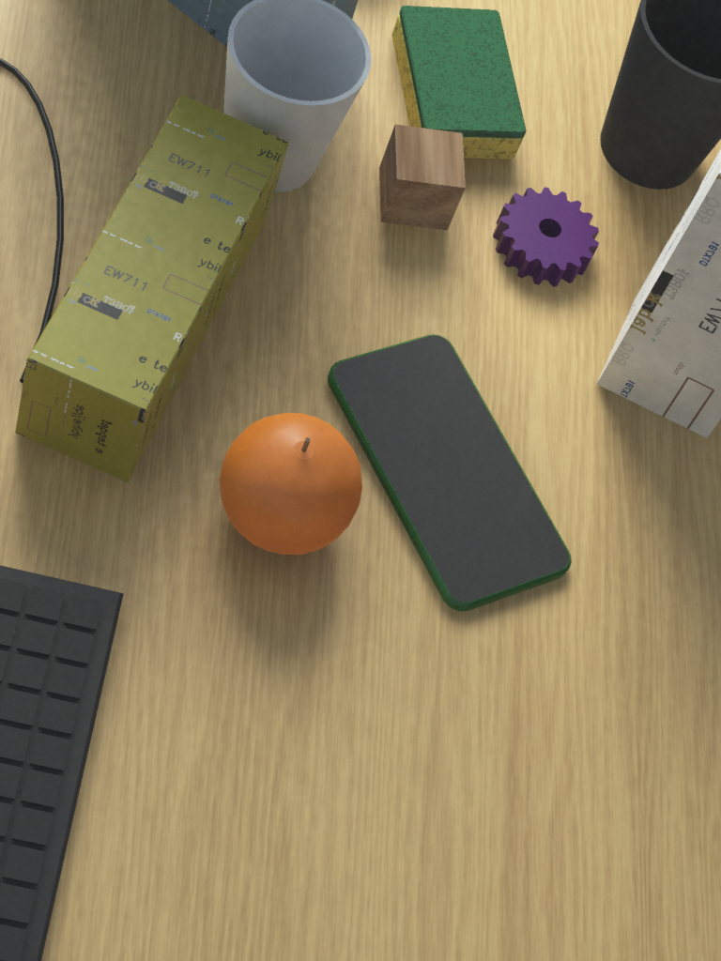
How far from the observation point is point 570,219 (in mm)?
1235

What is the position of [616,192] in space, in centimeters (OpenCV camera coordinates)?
(15.4, -17.4, 127.6)

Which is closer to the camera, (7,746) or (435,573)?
(7,746)

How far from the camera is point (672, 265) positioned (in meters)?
1.100

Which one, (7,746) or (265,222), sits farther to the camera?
(265,222)

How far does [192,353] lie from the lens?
1133 millimetres

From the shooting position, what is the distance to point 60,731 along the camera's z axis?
1.002 meters

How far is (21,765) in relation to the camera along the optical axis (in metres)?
0.993

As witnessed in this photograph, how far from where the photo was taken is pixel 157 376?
1051 mm

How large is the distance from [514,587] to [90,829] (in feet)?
0.853

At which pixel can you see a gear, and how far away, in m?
[545, 236], 1.224 m

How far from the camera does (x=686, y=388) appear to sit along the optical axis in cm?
117.0

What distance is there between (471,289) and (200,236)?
187mm

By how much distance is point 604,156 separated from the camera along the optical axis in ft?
4.229

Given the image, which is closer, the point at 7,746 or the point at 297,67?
the point at 7,746

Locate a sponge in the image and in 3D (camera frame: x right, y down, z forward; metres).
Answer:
(459, 77), at (0.059, -0.240, 1.259)

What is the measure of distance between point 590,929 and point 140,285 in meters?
0.392

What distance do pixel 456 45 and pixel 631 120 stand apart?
117mm

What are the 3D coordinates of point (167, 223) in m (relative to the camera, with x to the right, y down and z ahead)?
(-0.100, -0.134, 1.100)
